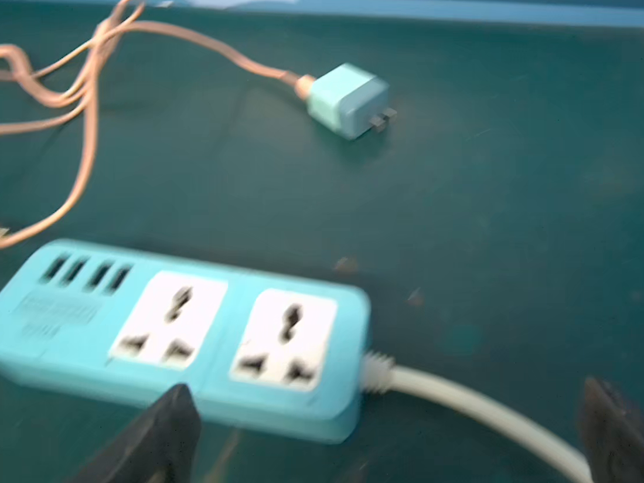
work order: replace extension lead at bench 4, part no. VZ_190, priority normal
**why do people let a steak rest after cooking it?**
resting helps the meat hold on to its juices when you cut it.

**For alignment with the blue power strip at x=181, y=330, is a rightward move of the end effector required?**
No

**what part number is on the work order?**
the part number is VZ_190.

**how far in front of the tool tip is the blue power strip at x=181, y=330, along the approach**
Around 58 millimeters

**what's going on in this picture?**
a light blue power strip and a small wall charger with a pinkish-orange cable are lying on a dark green surface, with dark gripper tips at the bottom edge.

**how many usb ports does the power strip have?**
four usb ports

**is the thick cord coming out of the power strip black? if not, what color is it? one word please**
white

